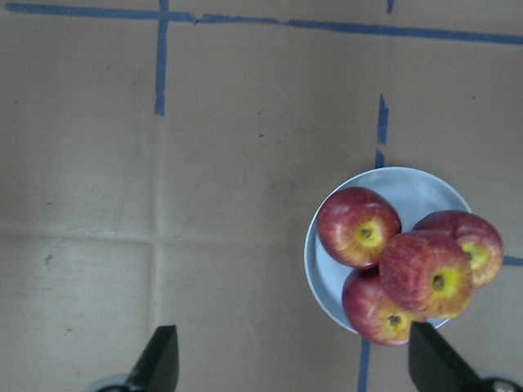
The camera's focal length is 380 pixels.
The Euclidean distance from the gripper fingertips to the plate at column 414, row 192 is 28.6 cm.
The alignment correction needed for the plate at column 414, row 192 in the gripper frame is 14.6 cm to the right and 4.0 cm up.
